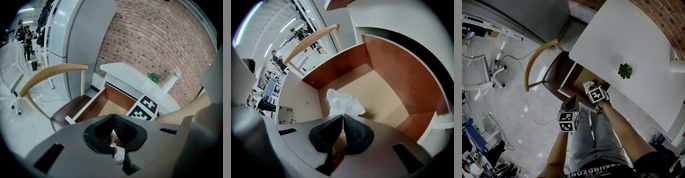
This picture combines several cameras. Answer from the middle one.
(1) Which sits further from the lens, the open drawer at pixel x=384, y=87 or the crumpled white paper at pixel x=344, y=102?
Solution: I'd go with the open drawer.
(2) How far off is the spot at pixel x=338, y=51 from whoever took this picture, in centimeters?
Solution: Looks like 52 centimeters.
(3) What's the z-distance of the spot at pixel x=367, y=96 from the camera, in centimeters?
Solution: About 17 centimeters.
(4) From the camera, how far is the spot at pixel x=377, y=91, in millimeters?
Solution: I'd estimate 161 millimeters.
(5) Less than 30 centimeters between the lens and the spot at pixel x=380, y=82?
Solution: Yes.
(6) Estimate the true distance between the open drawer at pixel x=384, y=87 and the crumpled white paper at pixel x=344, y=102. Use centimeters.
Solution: Looks like 15 centimeters.
